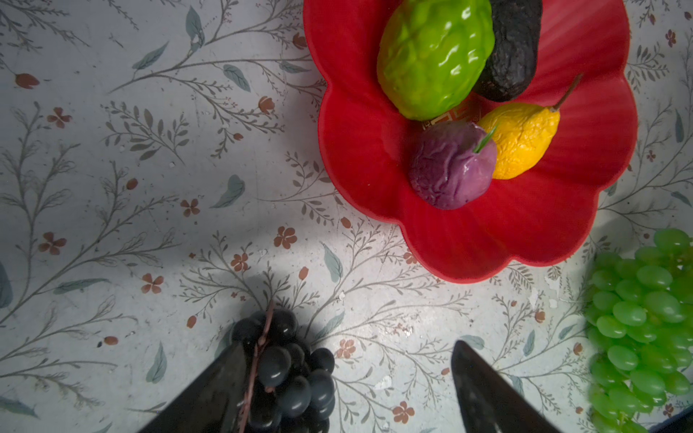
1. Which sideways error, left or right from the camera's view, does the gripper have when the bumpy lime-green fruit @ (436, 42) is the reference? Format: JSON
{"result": "left"}
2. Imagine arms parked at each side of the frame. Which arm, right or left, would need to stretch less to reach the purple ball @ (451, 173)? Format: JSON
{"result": "right"}
